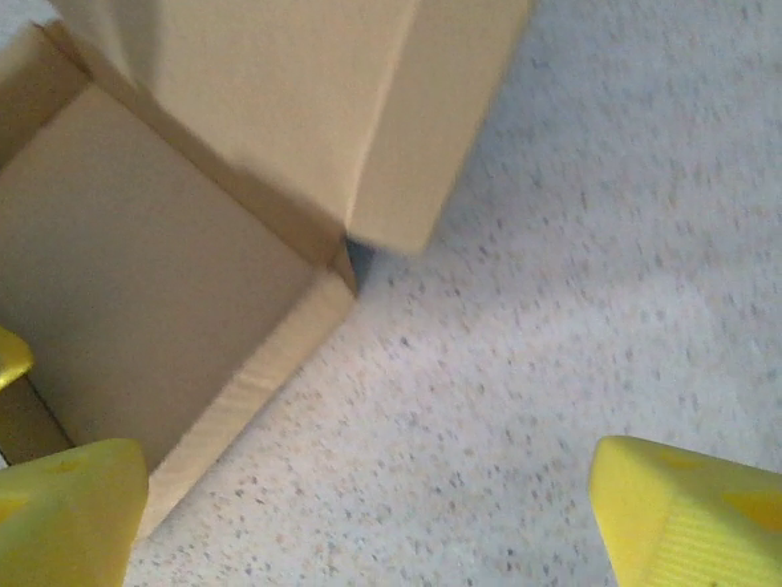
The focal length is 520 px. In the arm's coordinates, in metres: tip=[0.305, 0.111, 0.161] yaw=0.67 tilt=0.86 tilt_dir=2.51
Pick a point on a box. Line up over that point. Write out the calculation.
Box: at (158, 169)
Going straight down, the gripper lands at: (465, 466)
Gap right in the image ≈ -0.179 m
Gap up in the image ≈ 0.179 m
Image right, in the arm's axes = (cos(yaw), sin(yaw)) = (cos(0.67), sin(0.67)) = (0.784, 0.621)
Image up, in the arm's axes = (-sin(yaw), cos(yaw)) = (-0.621, 0.784)
Move = gap right · image right + gap up · image up = -0.179 · (0.784, 0.621) + 0.179 · (-0.621, 0.784) = (-0.251, 0.029) m
New position = tip + move = (0.305, 0.111) + (-0.251, 0.029) = (0.054, 0.140) m
Length of the move = √((-0.251)² + 0.029²) = 0.253 m
Lined up before moving (within 0.02 m)? 0.253 ≥ 0.02, so no
